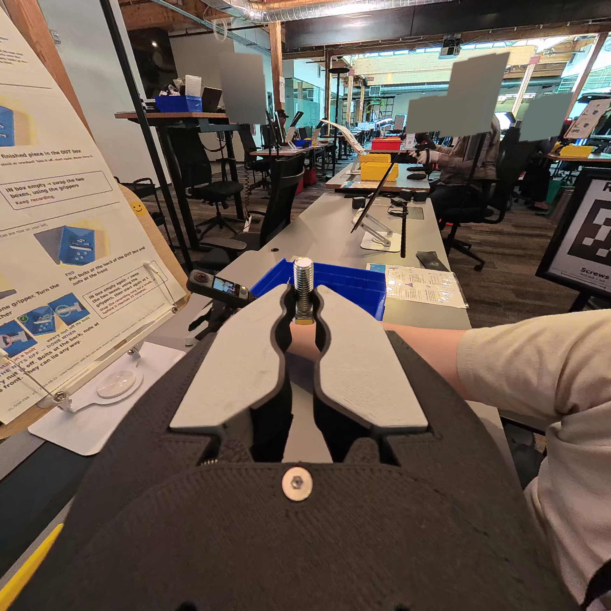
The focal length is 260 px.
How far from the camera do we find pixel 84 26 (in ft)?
12.029

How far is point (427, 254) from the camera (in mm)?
1045

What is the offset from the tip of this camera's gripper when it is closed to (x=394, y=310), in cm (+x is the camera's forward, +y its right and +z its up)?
(54.6, 24.0, -2.2)

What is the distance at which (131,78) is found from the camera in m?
1.482

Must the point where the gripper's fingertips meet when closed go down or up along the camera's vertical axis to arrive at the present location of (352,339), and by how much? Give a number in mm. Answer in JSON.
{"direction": "down", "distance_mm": 21}

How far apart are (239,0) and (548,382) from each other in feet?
21.579

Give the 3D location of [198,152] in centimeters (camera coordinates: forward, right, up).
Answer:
(277.1, -116.1, 165.6)

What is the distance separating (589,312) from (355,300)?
1.472 ft

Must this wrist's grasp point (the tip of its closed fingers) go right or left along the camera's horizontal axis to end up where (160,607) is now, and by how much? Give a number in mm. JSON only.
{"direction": "left", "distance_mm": 21}

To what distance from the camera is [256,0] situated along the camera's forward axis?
178.08 inches

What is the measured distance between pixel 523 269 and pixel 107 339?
302.6 centimetres

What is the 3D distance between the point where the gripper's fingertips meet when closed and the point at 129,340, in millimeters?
378

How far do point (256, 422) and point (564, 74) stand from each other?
837.8 centimetres

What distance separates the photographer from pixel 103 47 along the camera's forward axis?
3.929 m

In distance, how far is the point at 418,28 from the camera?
14.956 feet

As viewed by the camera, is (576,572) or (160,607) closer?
(160,607)

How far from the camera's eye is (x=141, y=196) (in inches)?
84.90

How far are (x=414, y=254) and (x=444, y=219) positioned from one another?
1274mm

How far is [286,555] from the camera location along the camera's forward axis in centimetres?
4.1

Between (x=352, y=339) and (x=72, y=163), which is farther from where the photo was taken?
(x=72, y=163)

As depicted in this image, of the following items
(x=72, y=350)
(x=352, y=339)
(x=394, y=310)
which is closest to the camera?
(x=352, y=339)

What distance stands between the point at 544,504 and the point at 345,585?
513 millimetres

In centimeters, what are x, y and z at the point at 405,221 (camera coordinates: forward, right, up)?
(140.7, 55.1, 46.4)

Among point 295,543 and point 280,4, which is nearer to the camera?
point 295,543

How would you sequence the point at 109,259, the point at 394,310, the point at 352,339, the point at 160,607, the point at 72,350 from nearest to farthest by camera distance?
1. the point at 160,607
2. the point at 352,339
3. the point at 72,350
4. the point at 109,259
5. the point at 394,310

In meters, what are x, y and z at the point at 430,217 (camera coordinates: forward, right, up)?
(1.453, 0.710, 0.497)

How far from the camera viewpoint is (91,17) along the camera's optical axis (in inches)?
147.04
